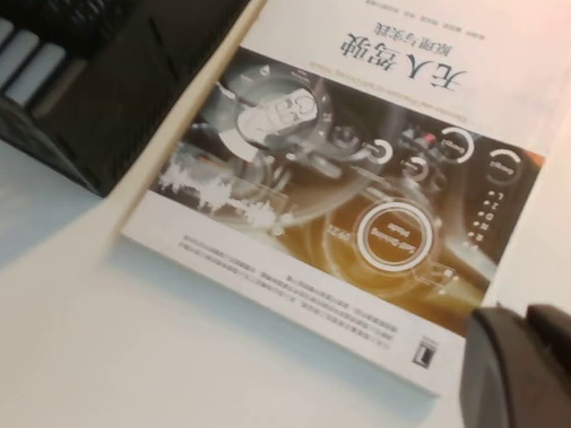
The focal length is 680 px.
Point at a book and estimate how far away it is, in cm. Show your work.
Position in the image: (346, 183)
Edges: (233, 57), (524, 206)
Apparent span = sqrt((524 - 233)^2 + (206 - 57)^2) = 327 px
Real span ≈ 18.3 cm
Distance = focal length * real span / apparent span = 680 * 18.3 / 327 = 38.1 cm
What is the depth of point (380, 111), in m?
0.380
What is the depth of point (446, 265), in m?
0.342
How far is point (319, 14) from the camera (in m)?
0.415
